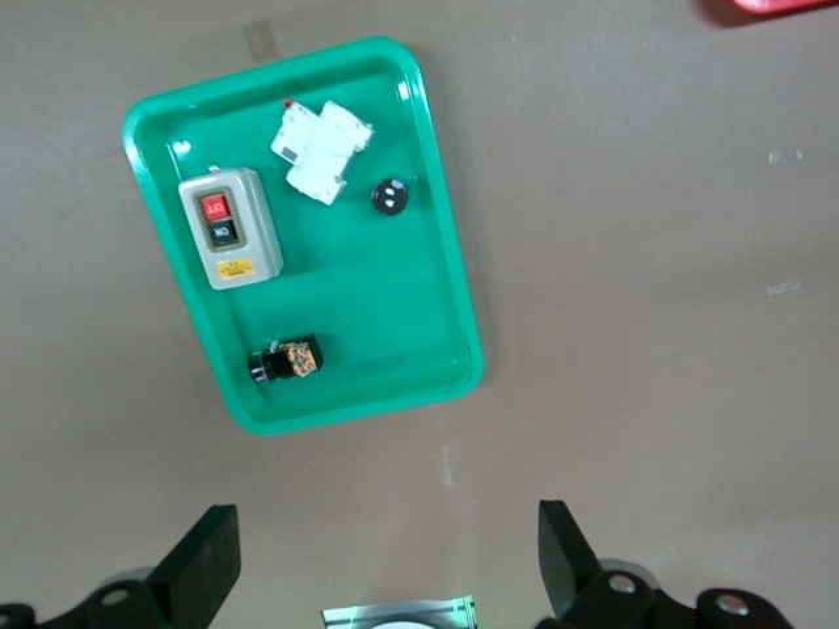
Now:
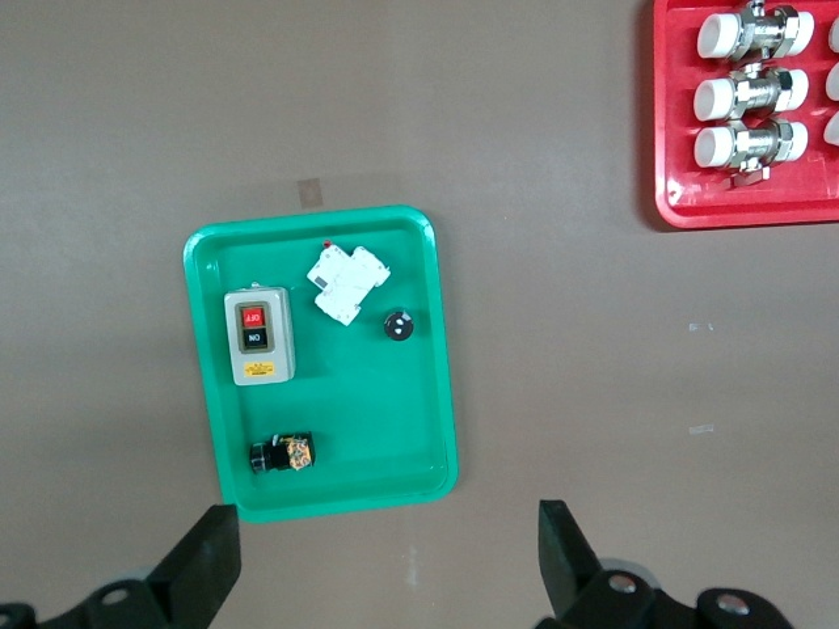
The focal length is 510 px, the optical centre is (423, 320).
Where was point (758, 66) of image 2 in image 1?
out of view
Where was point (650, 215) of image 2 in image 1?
[714, 3]
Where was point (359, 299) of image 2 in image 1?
[339, 170]
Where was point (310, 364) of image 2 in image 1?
[299, 257]
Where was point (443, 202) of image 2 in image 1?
[431, 28]
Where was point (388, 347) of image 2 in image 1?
[385, 226]
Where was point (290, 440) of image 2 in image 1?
[290, 346]
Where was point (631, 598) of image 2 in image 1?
on the gripper
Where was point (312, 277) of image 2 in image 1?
[278, 149]
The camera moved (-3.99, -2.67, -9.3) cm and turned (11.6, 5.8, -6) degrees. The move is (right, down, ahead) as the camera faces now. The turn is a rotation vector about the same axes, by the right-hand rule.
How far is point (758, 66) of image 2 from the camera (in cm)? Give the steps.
Match in image 1: out of view, so can't triangulate
Depth by eye ≈ 54.1 cm
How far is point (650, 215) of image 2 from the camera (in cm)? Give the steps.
Match in image 1: (714, 3)
Lens distortion: small
Corrected for the turn = (714, 3) rotated by (-11.6, -5.8, 6) degrees = (649, 167)
Parallax in y = 167 - 215 = -48 px
Pixels from centre = 167 - 320 = -153 px
Depth = (focal length · move down - pixels from centre · move ahead) / parallax = (510 · (-2.67) - (-153) · (-9.3)) / (-48) = (-1361.7 - 1422.9) / (-48) = -2784.6 / (-48) = 58.0 cm
